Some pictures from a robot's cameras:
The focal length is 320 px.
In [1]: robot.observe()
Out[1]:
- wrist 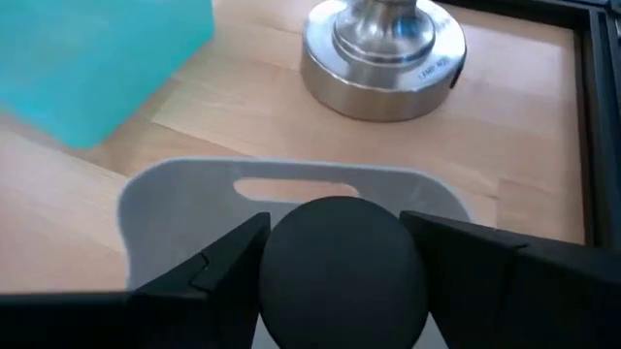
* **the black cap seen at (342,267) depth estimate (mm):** 79
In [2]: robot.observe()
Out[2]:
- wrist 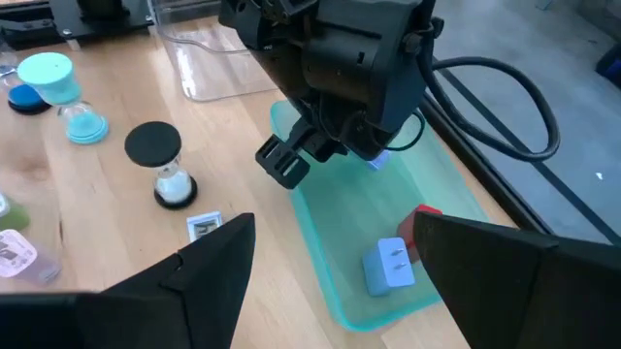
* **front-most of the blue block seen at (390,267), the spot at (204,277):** spot at (204,277)
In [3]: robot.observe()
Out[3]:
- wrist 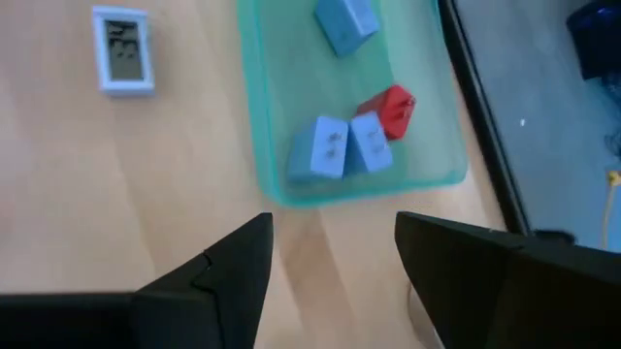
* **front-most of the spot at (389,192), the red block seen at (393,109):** red block seen at (393,109)
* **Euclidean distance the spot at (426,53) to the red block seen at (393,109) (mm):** 97
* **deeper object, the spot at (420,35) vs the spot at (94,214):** spot at (420,35)
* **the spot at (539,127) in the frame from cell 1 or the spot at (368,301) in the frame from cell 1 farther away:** spot at (539,127) in the frame from cell 1
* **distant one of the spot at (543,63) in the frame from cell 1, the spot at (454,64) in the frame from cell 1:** spot at (543,63) in the frame from cell 1
